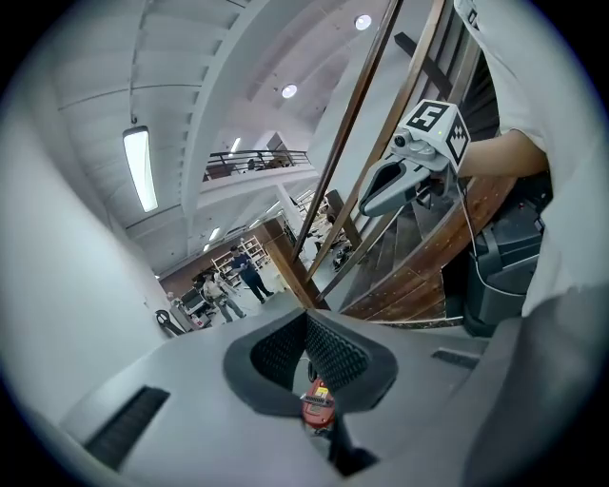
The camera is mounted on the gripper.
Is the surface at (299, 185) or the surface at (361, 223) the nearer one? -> the surface at (361, 223)
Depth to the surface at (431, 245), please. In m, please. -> 0.62m
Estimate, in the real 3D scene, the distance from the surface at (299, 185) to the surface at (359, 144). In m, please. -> 3.62m
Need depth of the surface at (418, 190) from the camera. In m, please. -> 0.16m
